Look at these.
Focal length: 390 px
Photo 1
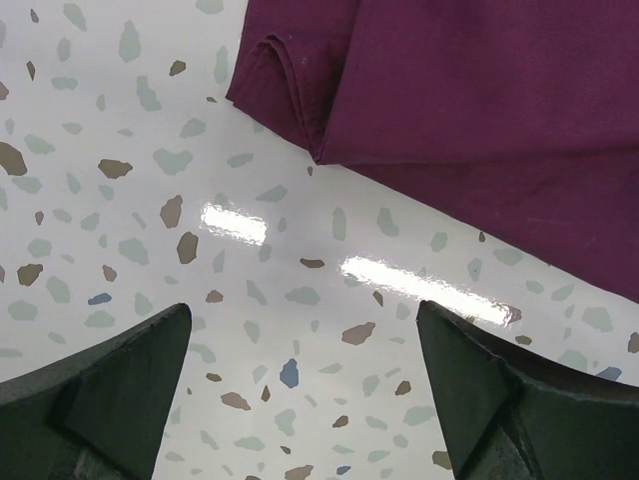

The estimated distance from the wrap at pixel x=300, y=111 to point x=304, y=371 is 15.9 cm.
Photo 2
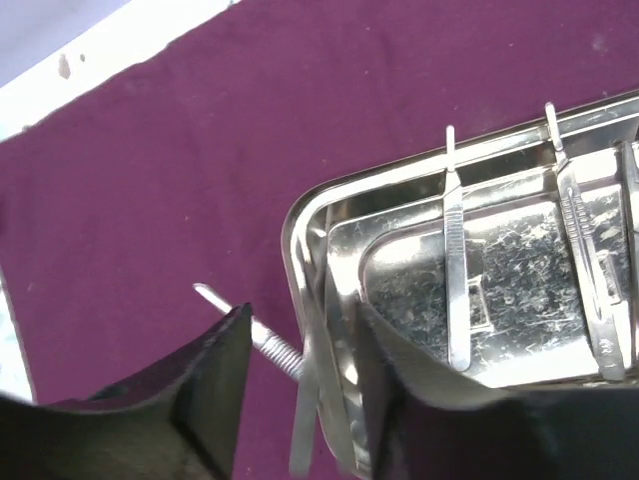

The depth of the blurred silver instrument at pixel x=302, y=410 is 22.8 cm.
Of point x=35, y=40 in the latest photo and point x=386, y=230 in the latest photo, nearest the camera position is point x=386, y=230 in the latest photo.
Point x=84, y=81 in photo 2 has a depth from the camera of 27.6 cm.
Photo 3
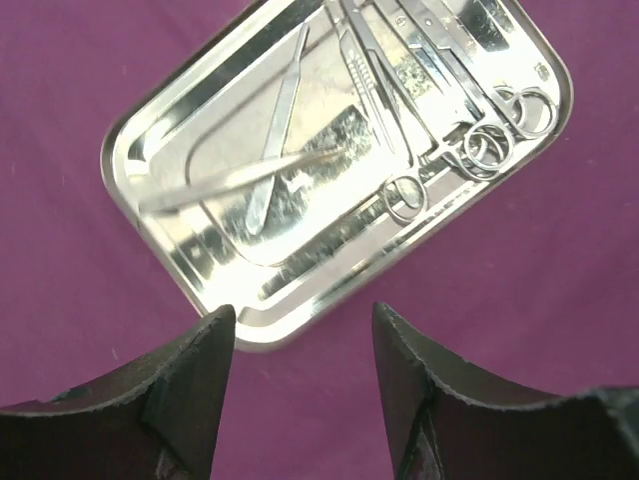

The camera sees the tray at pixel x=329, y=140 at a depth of 22.9 cm.
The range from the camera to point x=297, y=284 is 23.6 cm.
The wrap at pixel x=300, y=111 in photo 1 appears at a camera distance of 19.3 cm.
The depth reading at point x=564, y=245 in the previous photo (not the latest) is 18.9 cm.
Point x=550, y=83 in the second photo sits 19.2 cm from the camera.
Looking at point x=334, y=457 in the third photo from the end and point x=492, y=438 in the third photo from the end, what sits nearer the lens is point x=492, y=438 in the third photo from the end.
